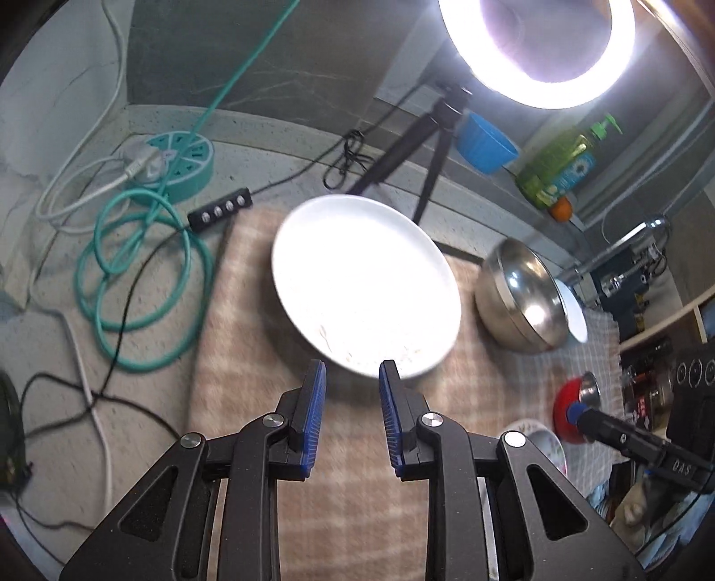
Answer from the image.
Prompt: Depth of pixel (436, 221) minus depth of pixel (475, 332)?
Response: Around 12.6 cm

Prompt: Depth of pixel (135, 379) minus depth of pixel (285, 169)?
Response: Around -17.0 cm

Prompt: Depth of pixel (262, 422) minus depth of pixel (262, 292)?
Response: Around -13.4 cm

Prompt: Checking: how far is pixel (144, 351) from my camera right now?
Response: Around 17.6 cm

